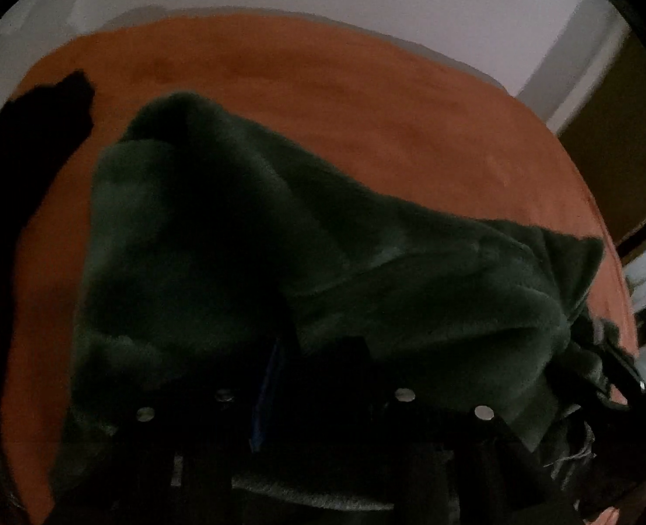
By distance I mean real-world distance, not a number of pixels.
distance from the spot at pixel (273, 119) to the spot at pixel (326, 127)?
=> About 55 mm, straight-line.
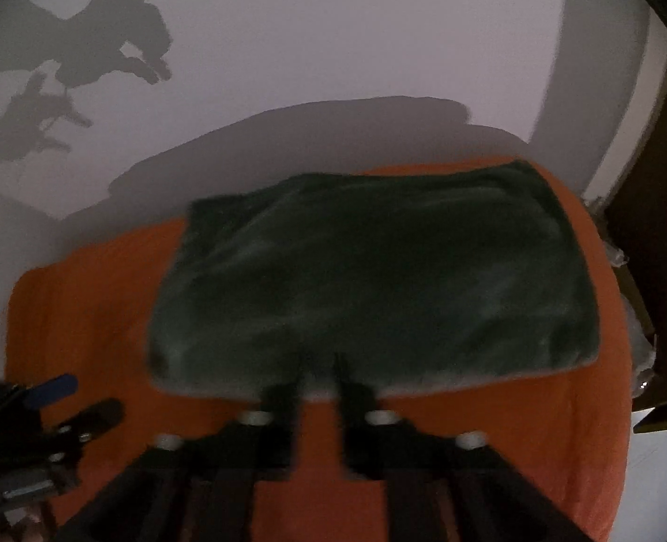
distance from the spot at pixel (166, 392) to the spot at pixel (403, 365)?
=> About 302 mm, straight-line.
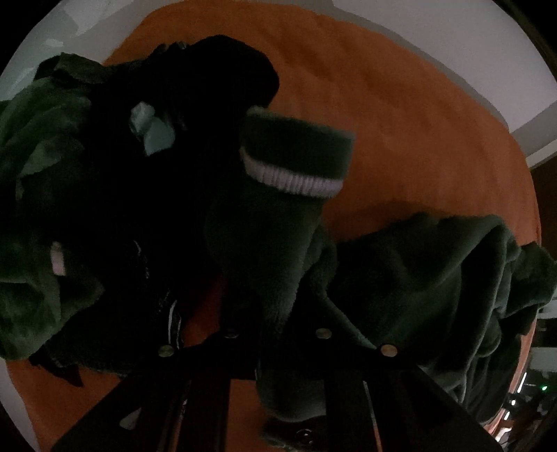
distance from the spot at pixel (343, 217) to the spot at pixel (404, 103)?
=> About 279 mm, straight-line.
